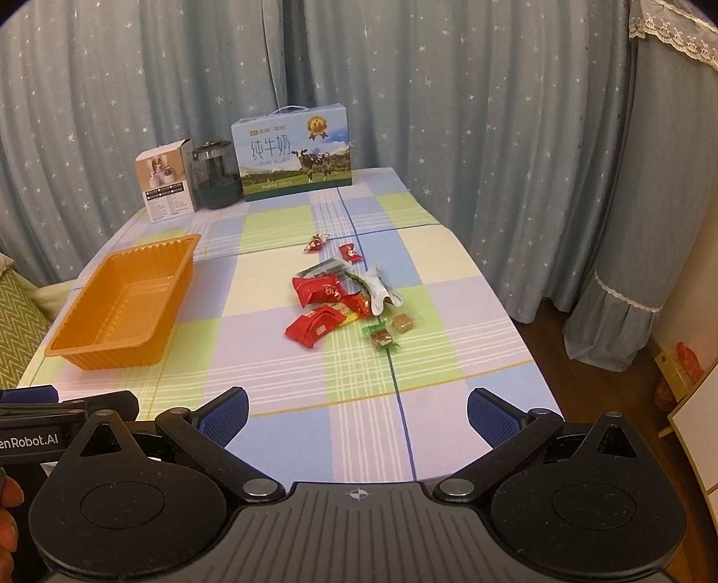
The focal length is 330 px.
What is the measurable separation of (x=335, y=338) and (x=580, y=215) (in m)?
1.287

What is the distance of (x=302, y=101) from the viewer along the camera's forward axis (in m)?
0.843

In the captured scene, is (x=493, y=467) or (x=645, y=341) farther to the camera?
(x=645, y=341)

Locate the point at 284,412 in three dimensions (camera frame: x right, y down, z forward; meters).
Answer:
(-0.077, 0.106, 0.335)

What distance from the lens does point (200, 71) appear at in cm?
73.5

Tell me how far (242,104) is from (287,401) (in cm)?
81.5

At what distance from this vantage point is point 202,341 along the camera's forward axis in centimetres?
42.1

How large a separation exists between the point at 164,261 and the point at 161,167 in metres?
0.334

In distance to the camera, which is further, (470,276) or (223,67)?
(223,67)

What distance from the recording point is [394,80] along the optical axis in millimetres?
805

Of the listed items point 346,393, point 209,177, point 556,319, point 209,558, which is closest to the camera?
point 209,558

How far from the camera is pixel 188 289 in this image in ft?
1.694

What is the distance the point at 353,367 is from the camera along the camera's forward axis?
1.239ft

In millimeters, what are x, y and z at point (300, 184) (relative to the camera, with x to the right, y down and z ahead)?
(-143, -313, 782)

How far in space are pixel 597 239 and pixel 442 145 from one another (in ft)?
2.757

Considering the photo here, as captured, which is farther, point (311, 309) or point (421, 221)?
point (421, 221)

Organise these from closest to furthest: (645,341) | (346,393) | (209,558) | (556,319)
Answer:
(209,558)
(346,393)
(645,341)
(556,319)

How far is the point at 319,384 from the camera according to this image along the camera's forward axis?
0.361 meters

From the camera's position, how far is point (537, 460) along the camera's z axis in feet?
0.221

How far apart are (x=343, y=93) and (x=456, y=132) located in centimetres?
37.2

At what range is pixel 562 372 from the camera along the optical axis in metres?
1.249

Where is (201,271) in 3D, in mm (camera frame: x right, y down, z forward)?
(-280, -70, 553)

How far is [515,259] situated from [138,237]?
1.340 metres
